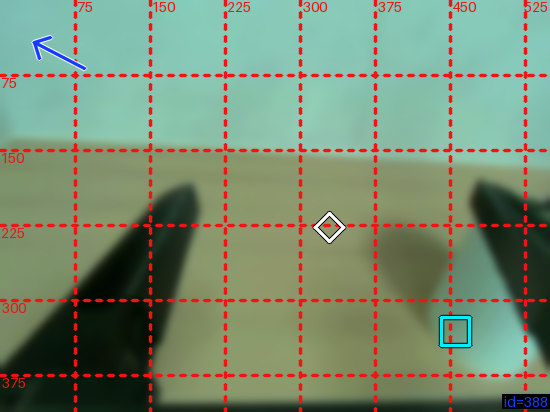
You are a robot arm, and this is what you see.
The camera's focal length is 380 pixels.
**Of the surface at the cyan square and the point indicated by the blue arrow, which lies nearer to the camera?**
That would be the surface at the cyan square.

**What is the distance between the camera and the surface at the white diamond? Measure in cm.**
The depth is 69.6 cm.

